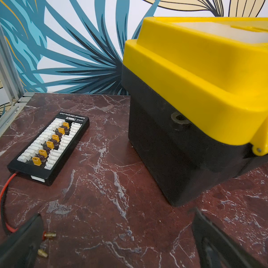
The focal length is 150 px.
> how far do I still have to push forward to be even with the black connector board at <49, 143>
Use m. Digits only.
0.150
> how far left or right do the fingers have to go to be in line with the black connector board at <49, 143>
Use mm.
110 to the left
